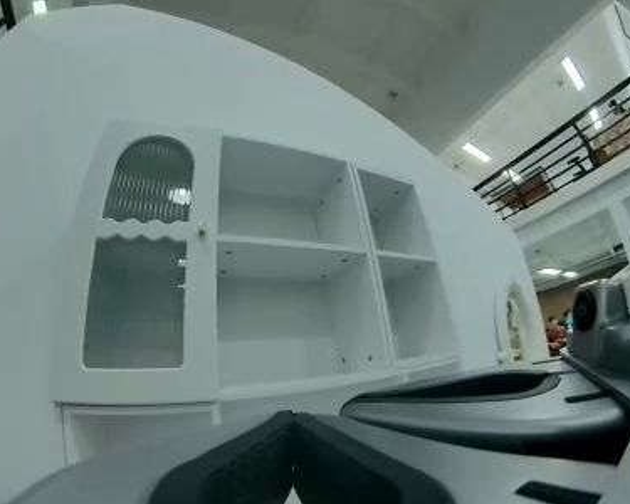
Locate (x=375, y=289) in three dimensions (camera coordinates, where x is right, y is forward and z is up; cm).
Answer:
(15.5, 63.8, -9.4)

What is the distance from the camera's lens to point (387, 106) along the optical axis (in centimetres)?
520.0

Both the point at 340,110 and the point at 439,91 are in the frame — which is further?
the point at 439,91

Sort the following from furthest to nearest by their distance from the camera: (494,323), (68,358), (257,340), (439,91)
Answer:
(439,91), (494,323), (257,340), (68,358)

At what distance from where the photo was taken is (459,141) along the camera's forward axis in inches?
183.93

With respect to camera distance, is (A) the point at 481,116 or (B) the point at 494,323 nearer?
(B) the point at 494,323

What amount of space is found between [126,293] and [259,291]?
1.331 ft

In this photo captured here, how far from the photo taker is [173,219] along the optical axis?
18.75 inches

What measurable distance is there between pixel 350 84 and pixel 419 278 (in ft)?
16.829

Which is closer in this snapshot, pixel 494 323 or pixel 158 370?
pixel 158 370

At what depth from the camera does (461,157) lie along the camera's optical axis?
5.096 metres

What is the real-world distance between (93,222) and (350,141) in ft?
4.050

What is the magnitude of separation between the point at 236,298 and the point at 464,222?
1502 mm

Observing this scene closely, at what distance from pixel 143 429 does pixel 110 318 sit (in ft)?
0.975

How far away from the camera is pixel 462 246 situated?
1.419 meters

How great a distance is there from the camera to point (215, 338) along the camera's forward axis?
416 millimetres

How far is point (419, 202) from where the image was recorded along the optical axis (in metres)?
0.896

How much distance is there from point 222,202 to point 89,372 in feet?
2.116

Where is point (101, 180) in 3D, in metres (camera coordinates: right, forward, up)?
(-0.448, 0.436, 0.169)

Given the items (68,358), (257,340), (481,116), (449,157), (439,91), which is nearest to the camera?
(68,358)

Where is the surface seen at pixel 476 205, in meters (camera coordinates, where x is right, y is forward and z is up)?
(1.208, 1.779, 0.370)

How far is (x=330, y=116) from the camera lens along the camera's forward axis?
1.374 m

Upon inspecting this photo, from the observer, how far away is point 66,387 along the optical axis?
265mm
